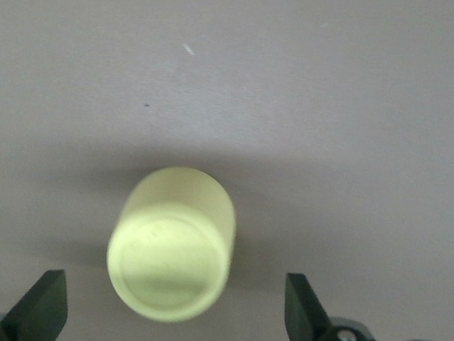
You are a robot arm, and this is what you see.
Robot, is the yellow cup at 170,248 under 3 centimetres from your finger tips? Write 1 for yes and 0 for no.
1
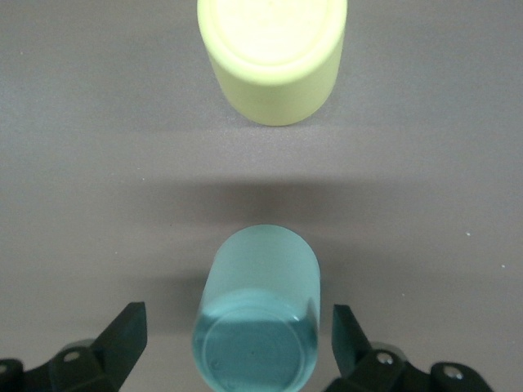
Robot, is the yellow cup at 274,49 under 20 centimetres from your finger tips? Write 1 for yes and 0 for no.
1
